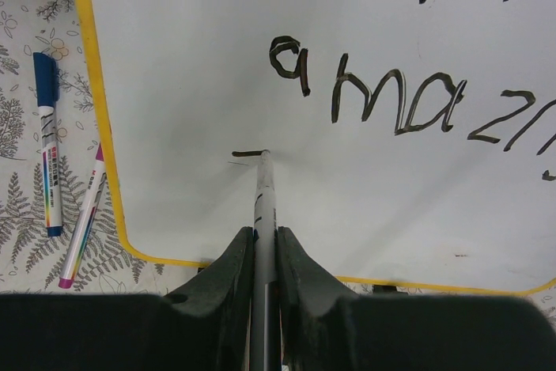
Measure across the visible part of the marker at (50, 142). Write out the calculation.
True size ≈ 14.0 cm
Opposite edges: (44, 54), (58, 236)
Apparent size = sqrt((58 - 44)^2 + (236 - 54)^2) = 183 px
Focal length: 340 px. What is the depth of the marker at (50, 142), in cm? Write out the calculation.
Distance from the camera = focal length * true size / apparent size = 340 * 14.0 / 183 = 26.0 cm
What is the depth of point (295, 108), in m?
0.161
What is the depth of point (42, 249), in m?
0.261
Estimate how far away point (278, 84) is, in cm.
15.2
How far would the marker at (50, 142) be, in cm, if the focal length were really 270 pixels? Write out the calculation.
Distance from the camera = focal length * true size / apparent size = 270 * 14.0 / 183 = 20.7 cm
